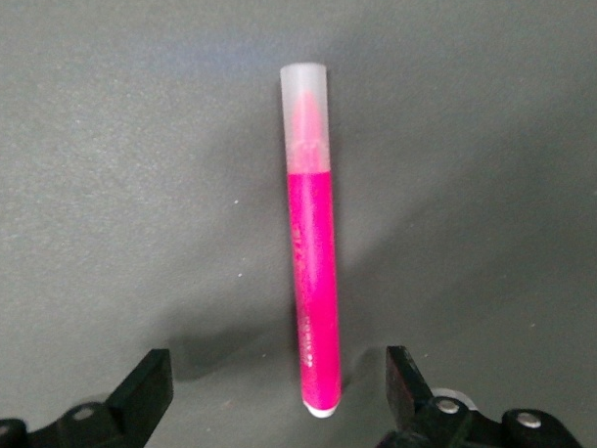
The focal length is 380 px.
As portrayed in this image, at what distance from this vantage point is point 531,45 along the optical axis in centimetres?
13.7

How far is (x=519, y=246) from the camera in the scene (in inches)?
6.05

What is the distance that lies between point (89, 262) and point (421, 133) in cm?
13.4

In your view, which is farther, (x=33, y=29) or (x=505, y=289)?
(x=505, y=289)

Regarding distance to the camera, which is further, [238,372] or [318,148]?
[238,372]

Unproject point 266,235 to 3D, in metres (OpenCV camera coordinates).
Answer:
(-0.012, 0.004, 0.146)

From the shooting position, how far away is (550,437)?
8.9 centimetres

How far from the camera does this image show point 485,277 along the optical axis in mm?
155

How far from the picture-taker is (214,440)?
0.16 m

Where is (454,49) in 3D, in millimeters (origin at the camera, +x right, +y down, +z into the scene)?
(56, -63, 136)

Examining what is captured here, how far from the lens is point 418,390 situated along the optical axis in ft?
0.38

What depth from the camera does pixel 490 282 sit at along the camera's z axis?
0.16m

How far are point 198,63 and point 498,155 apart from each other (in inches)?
4.58

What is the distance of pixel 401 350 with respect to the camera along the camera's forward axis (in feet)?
0.47

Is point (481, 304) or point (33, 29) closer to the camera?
point (33, 29)

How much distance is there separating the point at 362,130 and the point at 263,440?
0.14 metres

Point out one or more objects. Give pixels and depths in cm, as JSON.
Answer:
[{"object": "pink marker", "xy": [313, 285], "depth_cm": 13.7}]

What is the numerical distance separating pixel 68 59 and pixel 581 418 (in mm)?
261
